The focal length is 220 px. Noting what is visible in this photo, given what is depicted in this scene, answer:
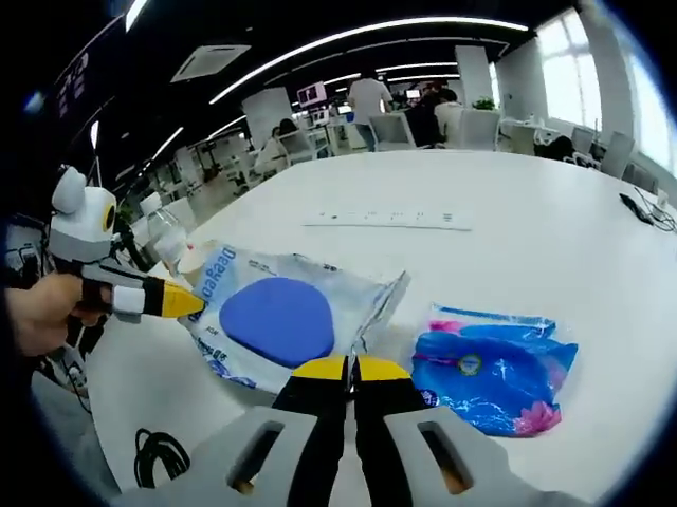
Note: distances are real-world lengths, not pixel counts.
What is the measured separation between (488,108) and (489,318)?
3.475 m

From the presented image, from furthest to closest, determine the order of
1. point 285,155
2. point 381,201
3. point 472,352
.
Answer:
point 285,155 > point 381,201 > point 472,352

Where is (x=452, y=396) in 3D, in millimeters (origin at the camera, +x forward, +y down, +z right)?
(123, 99, 73)

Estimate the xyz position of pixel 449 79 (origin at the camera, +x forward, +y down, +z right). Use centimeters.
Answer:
(378.3, -439.0, 246.3)

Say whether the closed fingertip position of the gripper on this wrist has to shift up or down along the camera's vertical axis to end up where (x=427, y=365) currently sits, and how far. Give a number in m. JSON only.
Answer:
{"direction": "down", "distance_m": 0.022}

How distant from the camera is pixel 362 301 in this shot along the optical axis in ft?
0.538

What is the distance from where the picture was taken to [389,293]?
0.157 meters

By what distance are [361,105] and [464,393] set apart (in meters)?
2.651

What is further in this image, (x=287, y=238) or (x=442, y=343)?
(x=287, y=238)

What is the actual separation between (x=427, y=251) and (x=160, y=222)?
35.3cm

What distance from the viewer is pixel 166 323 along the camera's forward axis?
25.8 centimetres

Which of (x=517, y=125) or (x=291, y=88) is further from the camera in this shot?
(x=291, y=88)

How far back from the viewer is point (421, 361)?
0.141m

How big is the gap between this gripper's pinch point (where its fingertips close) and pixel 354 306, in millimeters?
41

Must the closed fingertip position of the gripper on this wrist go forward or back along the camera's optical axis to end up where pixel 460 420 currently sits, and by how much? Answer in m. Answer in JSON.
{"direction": "back", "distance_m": 0.076}

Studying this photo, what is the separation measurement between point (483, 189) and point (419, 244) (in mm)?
247

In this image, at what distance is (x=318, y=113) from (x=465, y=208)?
3.481 meters

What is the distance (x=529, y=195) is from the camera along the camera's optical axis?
1.104 ft

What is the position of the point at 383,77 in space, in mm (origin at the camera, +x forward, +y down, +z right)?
(2375, -2545, 484)

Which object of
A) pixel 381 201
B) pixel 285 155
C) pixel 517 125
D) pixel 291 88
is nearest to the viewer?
pixel 381 201

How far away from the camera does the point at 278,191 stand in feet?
2.161

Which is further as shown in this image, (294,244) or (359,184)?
(359,184)

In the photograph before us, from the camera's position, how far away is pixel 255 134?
4.485 metres

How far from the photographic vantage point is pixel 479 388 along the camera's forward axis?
0.393 feet

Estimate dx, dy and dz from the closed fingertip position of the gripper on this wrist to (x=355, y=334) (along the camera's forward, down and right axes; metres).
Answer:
(0.016, -0.004, -0.007)

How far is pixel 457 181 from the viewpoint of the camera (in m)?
0.446

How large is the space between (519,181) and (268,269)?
0.564 meters
